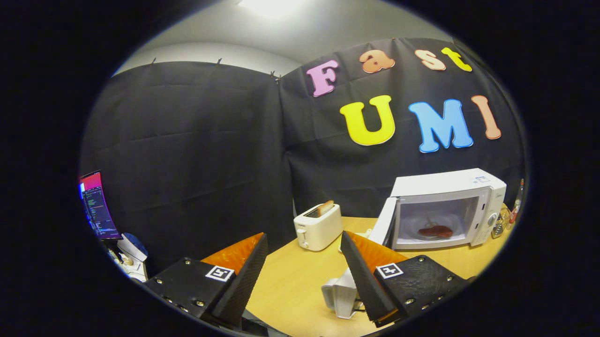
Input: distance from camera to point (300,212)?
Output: About 109.0 cm from the camera.
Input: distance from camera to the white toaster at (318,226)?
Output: About 50.0 cm from the camera.
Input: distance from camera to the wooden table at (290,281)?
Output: About 36.5 cm from the camera.
